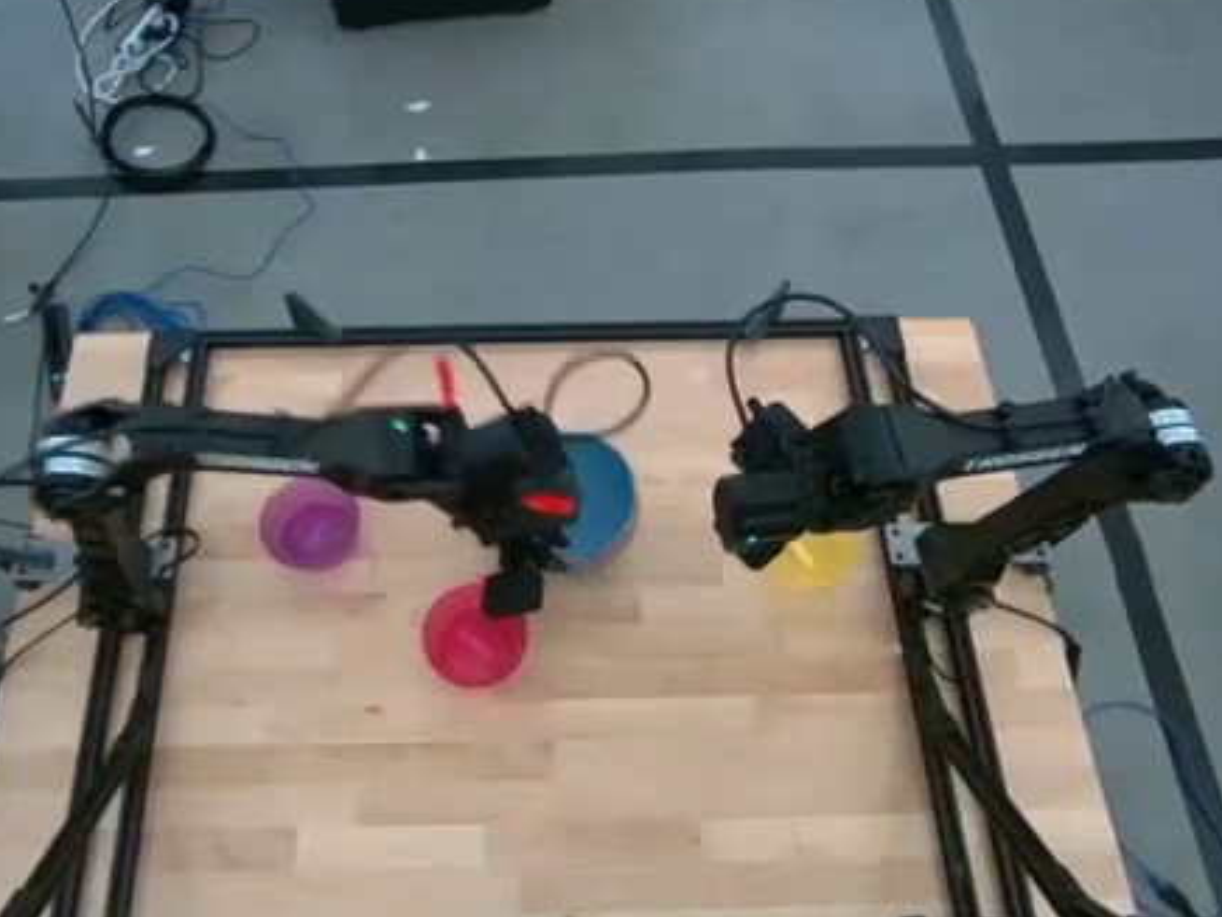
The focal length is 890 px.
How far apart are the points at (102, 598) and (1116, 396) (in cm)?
90.6
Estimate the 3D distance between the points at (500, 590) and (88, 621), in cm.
44.9
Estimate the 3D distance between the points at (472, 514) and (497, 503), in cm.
2.5
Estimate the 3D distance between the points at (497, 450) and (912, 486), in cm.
31.6
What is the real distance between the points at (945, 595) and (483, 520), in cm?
49.2
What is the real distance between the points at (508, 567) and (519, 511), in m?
0.055
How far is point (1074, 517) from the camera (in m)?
0.782
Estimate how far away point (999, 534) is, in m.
0.852
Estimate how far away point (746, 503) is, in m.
0.695
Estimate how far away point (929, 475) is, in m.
0.631
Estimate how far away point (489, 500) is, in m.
0.798
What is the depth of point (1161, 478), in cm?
66.4
